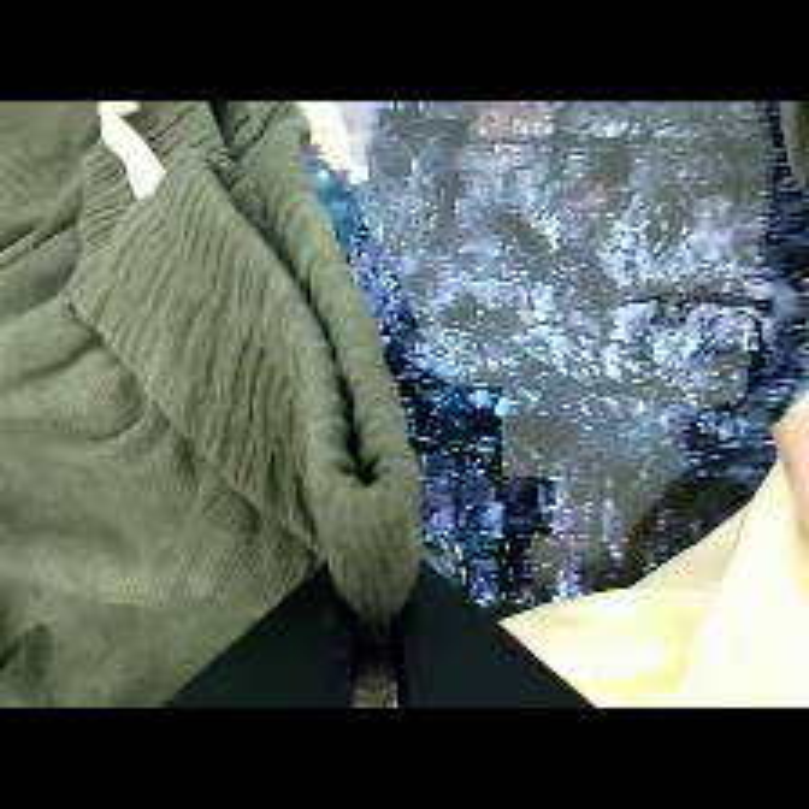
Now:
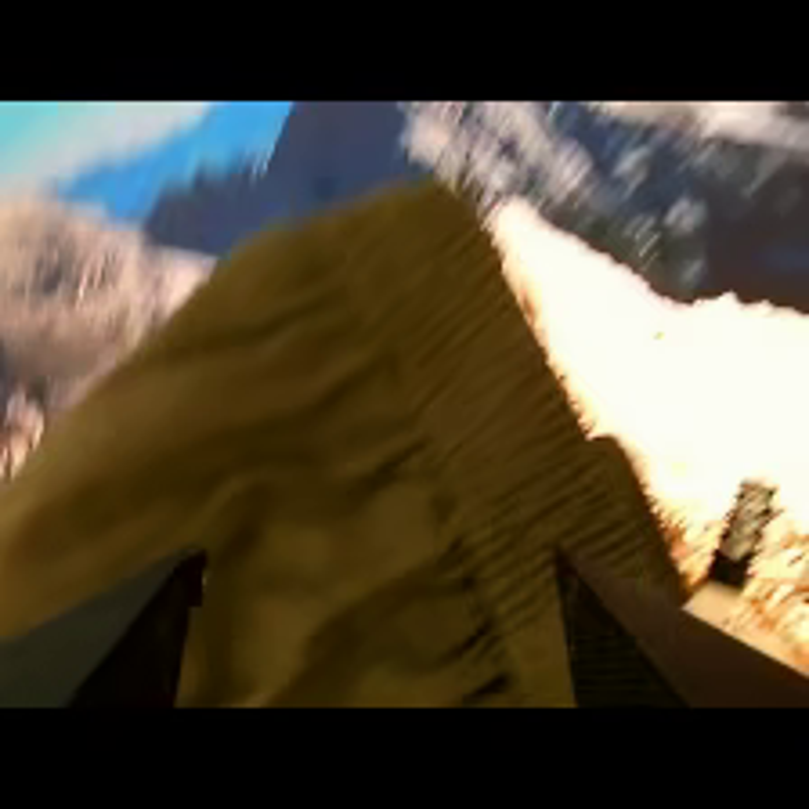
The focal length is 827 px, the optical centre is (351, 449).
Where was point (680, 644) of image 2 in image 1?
on the gripper
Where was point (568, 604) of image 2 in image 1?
on the gripper
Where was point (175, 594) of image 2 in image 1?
on the gripper
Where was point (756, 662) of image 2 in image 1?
on the gripper
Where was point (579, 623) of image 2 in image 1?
on the gripper
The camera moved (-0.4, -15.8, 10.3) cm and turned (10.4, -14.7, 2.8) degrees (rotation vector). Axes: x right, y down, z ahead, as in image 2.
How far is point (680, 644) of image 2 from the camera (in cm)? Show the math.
In image 1: it moves with the camera, so can't triangulate
Depth by eye ≈ 12.1 cm
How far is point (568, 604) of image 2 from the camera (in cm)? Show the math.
In image 1: it moves with the camera, so can't triangulate
Depth by eye ≈ 15.2 cm
